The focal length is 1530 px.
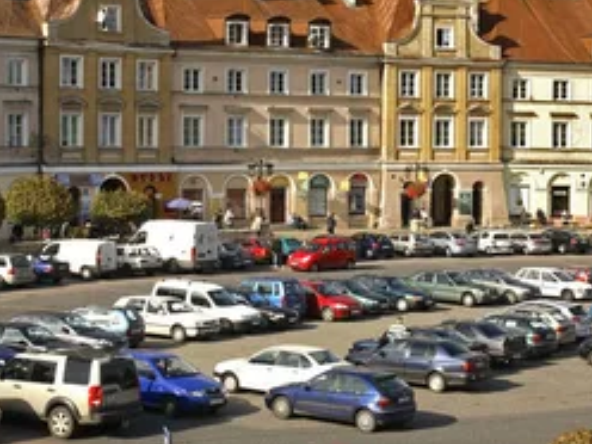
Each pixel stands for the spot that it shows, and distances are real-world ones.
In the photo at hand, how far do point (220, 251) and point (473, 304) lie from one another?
1409cm

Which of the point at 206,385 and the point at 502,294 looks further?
the point at 502,294

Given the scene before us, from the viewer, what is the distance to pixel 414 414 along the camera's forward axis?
33.3 metres

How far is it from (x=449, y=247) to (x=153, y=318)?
28.4 m

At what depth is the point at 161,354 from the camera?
36010 mm

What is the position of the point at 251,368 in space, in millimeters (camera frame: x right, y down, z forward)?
(-1053, 3521, 37126)

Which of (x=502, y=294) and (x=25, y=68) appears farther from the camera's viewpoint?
(x=25, y=68)

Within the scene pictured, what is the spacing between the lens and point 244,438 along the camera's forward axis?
3202 centimetres

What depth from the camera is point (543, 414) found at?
115 feet

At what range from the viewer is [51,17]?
247 ft

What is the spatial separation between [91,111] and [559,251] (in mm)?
24510

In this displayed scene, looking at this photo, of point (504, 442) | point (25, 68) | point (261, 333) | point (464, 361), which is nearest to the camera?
point (504, 442)

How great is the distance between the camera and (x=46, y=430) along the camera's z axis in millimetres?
32688

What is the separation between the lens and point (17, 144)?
245 ft

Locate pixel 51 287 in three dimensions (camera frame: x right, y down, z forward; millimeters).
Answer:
(-9300, 2484, 59028)

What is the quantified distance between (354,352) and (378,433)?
722 cm

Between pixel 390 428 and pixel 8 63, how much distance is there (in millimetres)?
45773

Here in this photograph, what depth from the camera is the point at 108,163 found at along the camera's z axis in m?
77.7

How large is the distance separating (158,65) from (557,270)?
29335 millimetres

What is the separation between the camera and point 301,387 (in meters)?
34.0

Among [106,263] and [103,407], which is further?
[106,263]

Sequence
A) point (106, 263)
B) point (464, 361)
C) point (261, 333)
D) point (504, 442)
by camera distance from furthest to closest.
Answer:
point (106, 263)
point (261, 333)
point (464, 361)
point (504, 442)

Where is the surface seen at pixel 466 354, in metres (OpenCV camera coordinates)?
(4.23, 3.28, 38.03)
